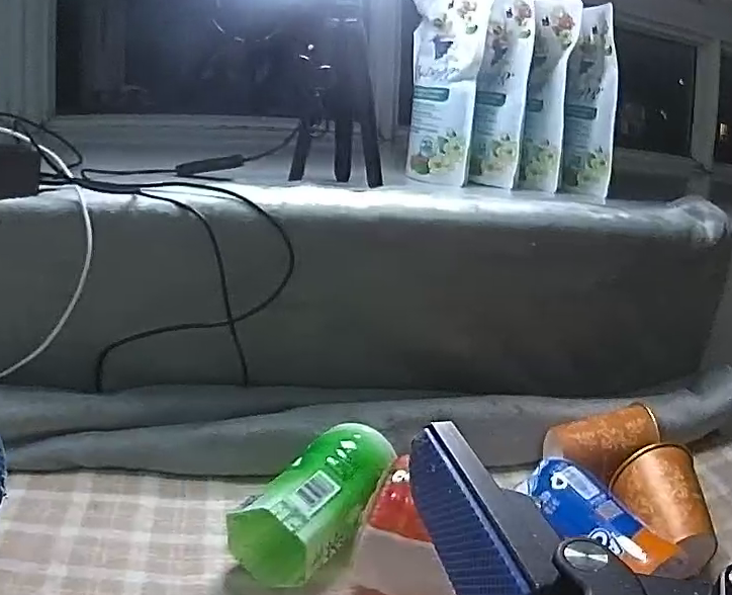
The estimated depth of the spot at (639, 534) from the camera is 33.1 cm.
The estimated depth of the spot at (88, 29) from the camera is 104.5 cm.
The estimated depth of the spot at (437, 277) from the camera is 49.2 cm.
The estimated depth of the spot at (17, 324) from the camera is 42.3 cm.
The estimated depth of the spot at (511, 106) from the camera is 64.9 cm.
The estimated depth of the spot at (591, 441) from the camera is 44.9 cm.
